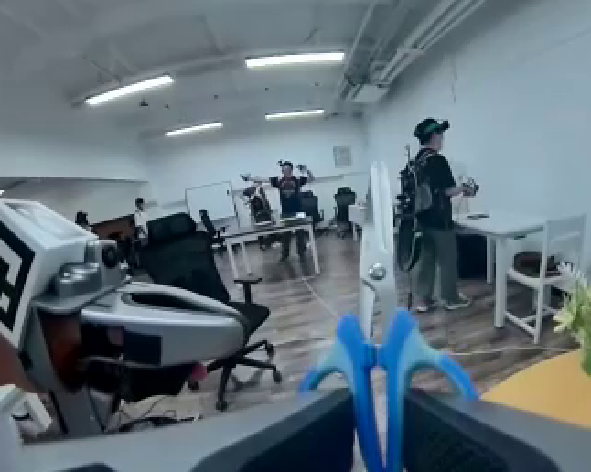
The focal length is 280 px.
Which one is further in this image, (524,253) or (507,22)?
(507,22)

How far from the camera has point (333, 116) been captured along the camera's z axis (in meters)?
5.680

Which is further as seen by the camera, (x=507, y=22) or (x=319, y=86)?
(x=319, y=86)

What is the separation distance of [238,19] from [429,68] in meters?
2.769

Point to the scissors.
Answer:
(374,337)

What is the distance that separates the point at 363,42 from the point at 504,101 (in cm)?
273.8

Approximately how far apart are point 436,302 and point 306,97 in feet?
16.524

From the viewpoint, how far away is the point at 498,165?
7.569 feet

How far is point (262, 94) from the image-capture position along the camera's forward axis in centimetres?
566.6

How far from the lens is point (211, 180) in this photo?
628.4 centimetres

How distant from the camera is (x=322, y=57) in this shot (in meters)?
3.307

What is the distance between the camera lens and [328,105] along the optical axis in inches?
221.31

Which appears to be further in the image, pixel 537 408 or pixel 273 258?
pixel 273 258

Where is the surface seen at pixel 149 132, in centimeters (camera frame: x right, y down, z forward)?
(-338.5, -230.4, 615.8)

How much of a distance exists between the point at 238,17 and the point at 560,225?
438.1 cm

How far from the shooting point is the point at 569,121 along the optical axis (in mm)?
1361

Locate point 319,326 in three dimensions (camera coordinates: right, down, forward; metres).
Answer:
(0.187, 0.795, 2.366)

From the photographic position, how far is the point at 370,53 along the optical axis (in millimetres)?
4080
